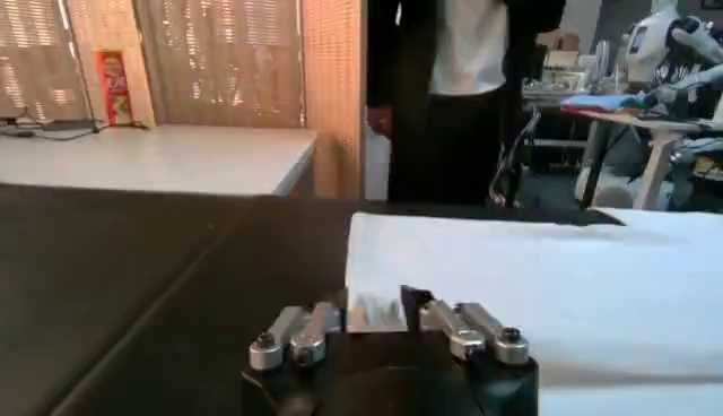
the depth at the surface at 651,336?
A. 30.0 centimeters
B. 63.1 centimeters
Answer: A.
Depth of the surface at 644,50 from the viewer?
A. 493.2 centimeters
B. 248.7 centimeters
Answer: B.
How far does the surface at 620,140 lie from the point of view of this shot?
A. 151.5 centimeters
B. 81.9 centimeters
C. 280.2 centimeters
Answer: C.
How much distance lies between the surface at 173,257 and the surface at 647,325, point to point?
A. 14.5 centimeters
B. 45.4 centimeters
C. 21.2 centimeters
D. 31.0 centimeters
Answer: B.
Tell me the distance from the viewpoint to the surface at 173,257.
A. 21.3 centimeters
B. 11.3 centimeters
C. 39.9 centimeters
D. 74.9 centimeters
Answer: C.
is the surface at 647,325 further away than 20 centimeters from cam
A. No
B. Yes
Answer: B.
